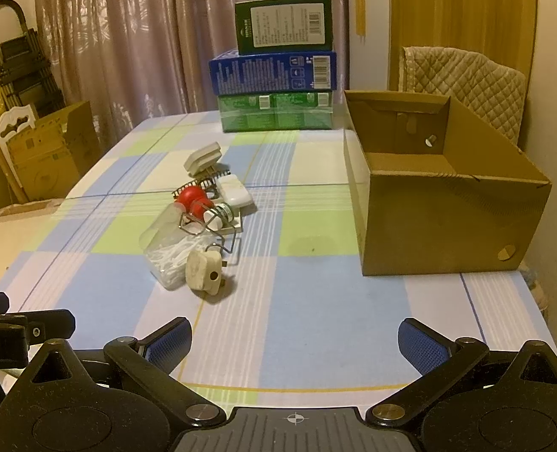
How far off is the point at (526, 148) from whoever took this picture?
~0.803 m
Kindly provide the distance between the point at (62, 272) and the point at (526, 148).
~1.269 m
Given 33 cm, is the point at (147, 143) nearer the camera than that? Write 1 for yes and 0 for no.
0
